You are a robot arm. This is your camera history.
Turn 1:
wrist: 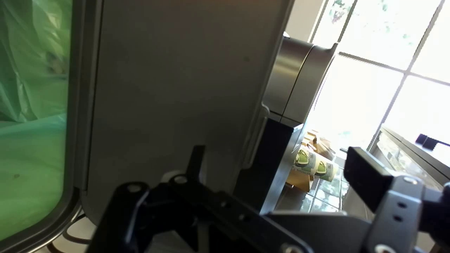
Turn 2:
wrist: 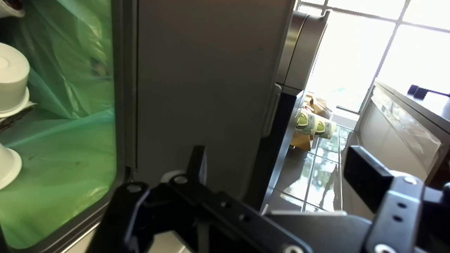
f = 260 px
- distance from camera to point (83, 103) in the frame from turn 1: 176 mm.
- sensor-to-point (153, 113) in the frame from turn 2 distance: 216 mm.
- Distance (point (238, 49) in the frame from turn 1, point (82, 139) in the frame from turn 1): 128 mm.
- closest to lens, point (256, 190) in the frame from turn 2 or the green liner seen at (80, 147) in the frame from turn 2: The green liner seen at (80, 147) in the frame from turn 2.
